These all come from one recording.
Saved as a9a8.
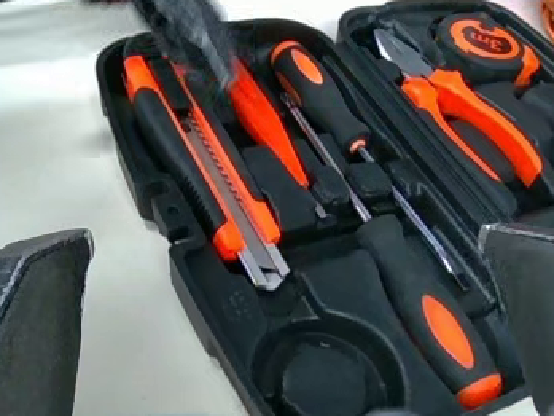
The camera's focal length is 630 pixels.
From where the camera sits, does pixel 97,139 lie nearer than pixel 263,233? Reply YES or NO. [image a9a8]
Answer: NO
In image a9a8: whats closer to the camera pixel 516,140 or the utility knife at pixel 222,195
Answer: The utility knife at pixel 222,195
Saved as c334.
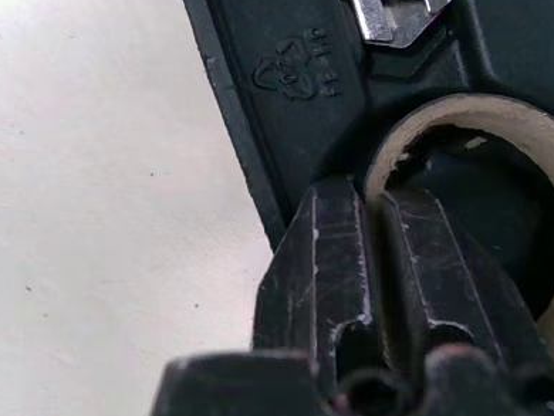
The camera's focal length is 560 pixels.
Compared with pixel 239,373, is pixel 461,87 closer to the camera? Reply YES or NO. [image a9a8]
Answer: NO
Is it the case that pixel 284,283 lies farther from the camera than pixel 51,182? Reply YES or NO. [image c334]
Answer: NO
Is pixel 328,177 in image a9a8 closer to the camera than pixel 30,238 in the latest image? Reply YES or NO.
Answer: NO
